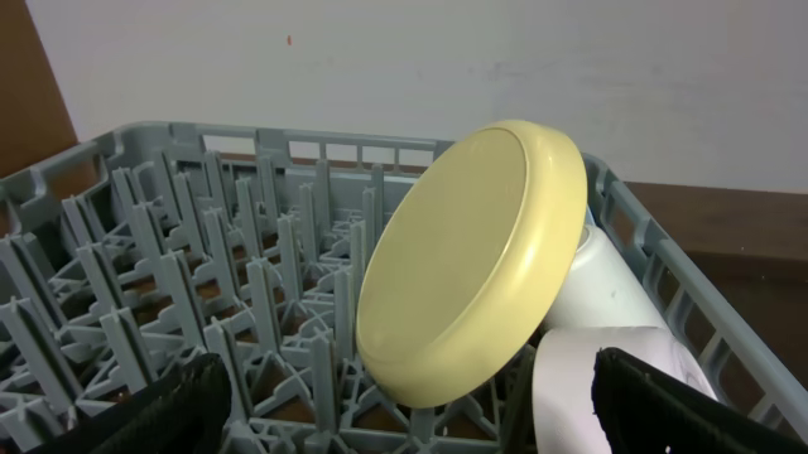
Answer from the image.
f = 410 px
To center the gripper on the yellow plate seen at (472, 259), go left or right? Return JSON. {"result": "right"}
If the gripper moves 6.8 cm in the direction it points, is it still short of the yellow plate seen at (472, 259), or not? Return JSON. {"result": true}
